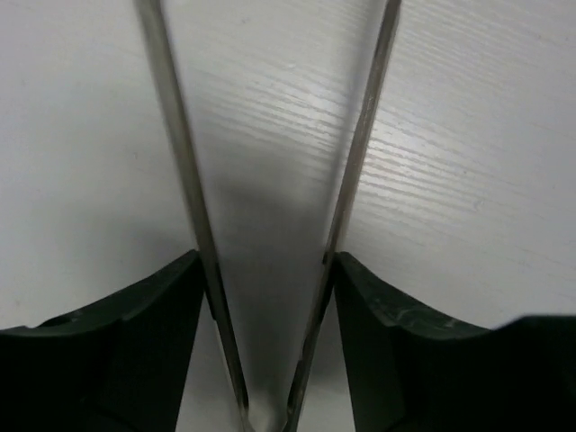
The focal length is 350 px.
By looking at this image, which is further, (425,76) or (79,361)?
(425,76)

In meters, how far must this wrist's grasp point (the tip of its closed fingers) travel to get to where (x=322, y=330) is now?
0.041

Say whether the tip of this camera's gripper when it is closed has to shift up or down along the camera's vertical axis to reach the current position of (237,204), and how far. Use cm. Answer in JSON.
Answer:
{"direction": "up", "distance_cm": 2.3}

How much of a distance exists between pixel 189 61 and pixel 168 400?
0.121 m

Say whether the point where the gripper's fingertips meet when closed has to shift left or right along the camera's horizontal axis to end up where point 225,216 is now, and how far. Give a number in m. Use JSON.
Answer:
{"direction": "left", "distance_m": 0.018}

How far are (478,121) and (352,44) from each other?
5.9 centimetres

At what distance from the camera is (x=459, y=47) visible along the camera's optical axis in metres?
0.136

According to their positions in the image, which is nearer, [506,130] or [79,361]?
[79,361]

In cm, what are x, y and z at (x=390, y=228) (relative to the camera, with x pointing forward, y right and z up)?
(14.8, 4.6, -0.4)

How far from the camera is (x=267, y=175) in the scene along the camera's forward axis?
0.145m

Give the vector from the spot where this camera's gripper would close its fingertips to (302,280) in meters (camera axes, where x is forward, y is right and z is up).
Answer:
(0.003, 0.015, -0.010)

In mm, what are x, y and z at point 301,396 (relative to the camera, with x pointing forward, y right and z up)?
(162, 9, -81)

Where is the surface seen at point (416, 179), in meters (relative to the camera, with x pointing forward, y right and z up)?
(0.145, 0.056, 0.016)

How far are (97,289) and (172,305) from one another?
67 millimetres

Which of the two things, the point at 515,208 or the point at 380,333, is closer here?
the point at 380,333

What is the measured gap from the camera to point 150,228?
15.0 cm

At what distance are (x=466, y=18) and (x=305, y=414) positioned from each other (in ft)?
0.595

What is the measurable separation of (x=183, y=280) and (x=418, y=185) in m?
0.099

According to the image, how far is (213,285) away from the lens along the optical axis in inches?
6.00

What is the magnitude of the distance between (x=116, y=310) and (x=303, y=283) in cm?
8.5

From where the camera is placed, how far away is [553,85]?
0.453 ft

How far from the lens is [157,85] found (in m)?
0.140

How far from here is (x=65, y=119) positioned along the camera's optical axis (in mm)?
143

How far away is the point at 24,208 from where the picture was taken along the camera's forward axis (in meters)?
0.149

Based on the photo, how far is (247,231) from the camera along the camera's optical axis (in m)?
0.149
